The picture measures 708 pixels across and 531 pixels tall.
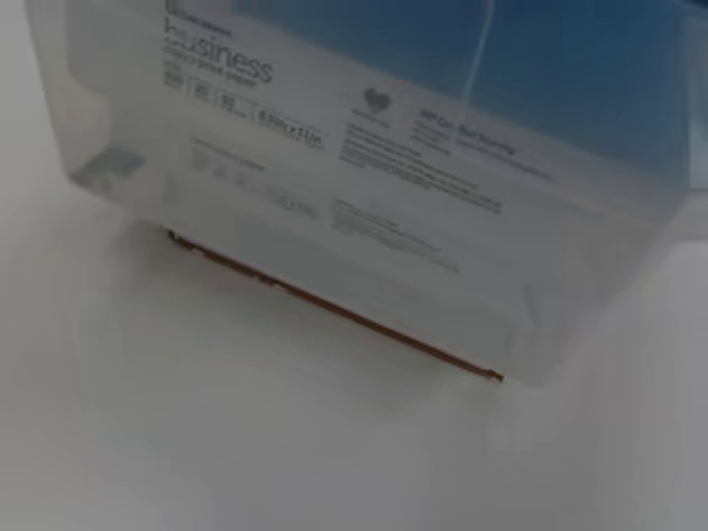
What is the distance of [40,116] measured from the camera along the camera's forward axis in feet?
1.24

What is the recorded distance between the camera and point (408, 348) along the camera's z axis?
339mm

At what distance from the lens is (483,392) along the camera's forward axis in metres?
0.33

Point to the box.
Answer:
[332, 200]

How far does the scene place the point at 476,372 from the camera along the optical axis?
33.4cm

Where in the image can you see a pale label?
[277, 142]
